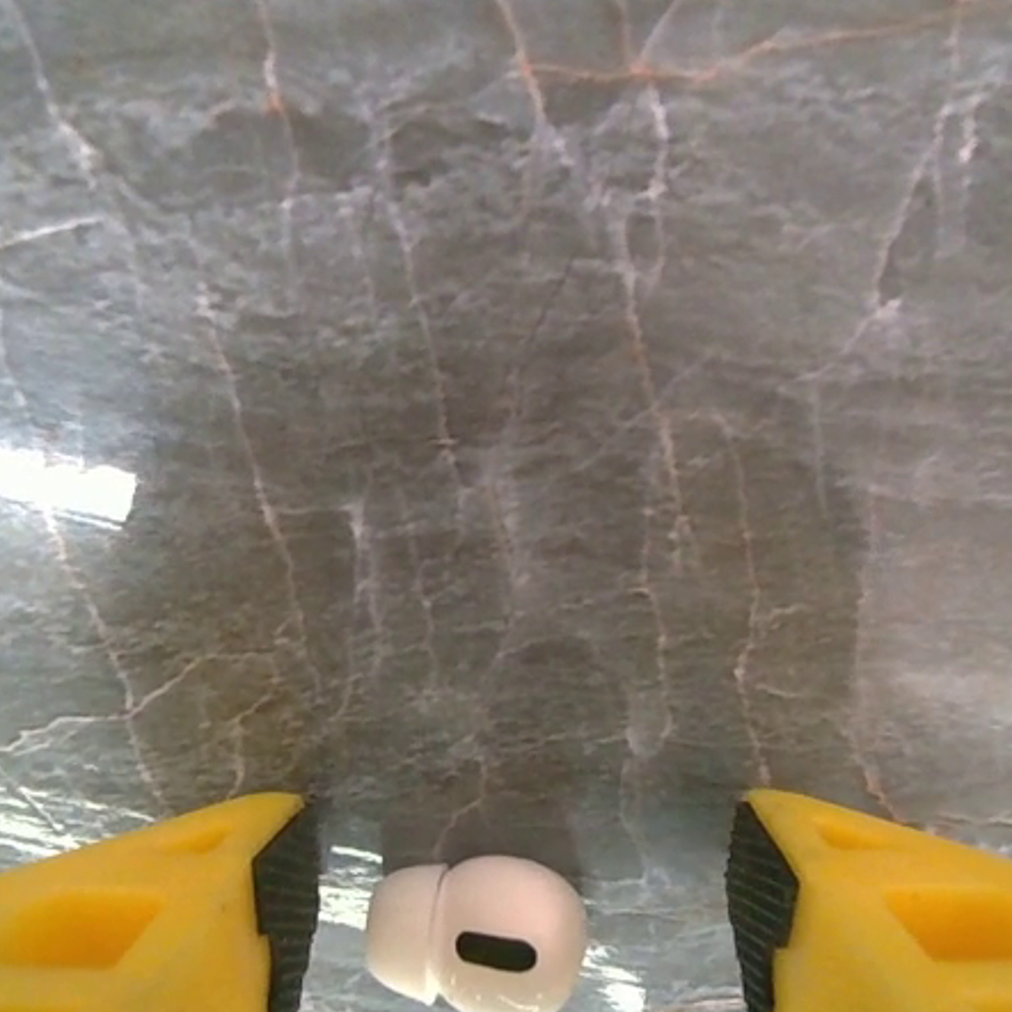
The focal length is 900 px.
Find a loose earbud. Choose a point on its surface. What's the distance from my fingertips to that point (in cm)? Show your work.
Where the fingertips would meet: pixel (523, 830), depth: about 9.3 cm
Loose earbud: pixel (477, 939), depth: about 8.4 cm
Ahead = object depth - fingertip depth = 8.4 - 9.3 = -0.9 cm
Right of the fingertips: about -0.4 cm
Down from the fingertips: about 0.7 cm
Total distance = sqrt(ahead^2 + right^2 + down^2) = sqrt((-0.9)^2 + (-0.4)^2 + 0.7^2) = 1.2 cm
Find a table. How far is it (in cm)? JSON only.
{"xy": [511, 365], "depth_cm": 7.4}
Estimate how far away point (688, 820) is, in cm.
9.4
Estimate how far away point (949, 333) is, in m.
0.075
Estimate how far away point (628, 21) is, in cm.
6.5
